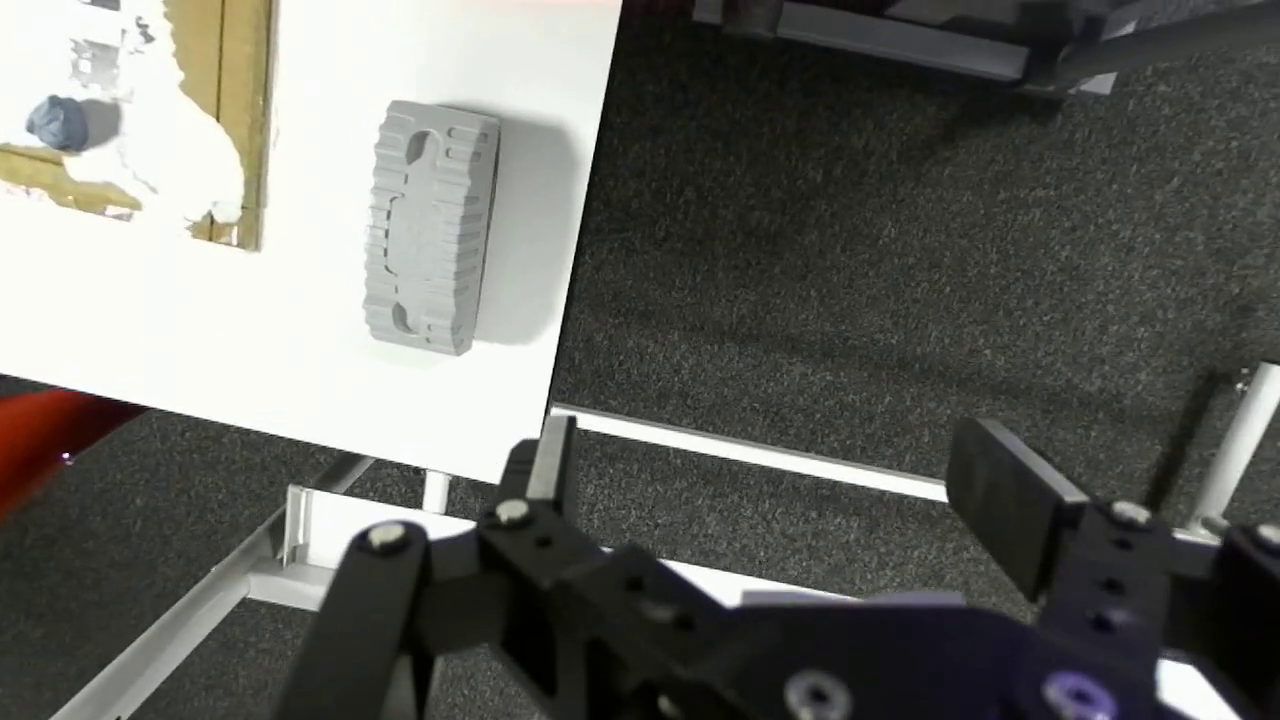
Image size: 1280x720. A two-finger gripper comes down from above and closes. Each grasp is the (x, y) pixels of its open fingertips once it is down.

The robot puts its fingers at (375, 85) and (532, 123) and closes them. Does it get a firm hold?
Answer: No

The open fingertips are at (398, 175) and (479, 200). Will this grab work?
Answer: No

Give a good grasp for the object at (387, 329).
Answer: [[364, 217], [505, 259]]

